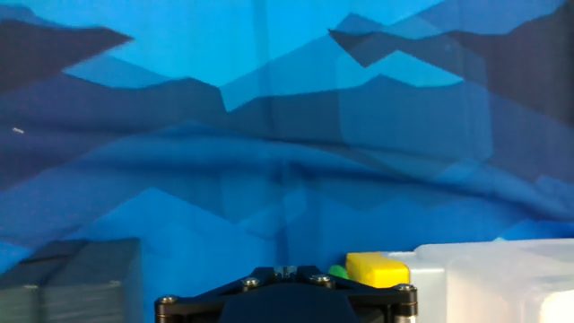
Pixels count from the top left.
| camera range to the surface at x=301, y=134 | 0.370 m |
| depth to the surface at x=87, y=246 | 0.308 m |
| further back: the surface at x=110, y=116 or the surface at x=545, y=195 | the surface at x=545, y=195 |
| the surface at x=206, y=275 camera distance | 0.350 m |
